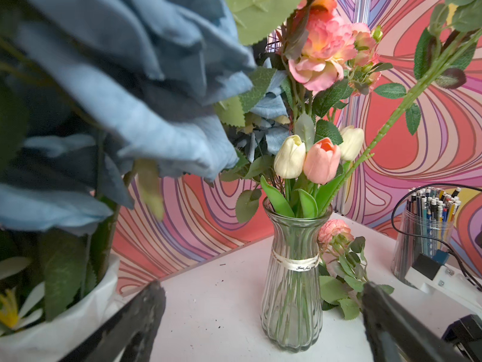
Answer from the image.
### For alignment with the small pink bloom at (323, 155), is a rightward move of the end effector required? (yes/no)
yes

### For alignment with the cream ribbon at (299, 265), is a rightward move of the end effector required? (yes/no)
yes

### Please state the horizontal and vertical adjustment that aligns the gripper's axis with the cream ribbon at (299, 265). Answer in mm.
right: 55mm and down: 138mm

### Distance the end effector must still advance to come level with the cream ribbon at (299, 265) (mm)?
135mm

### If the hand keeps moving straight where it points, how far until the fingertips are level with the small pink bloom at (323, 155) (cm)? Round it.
12cm

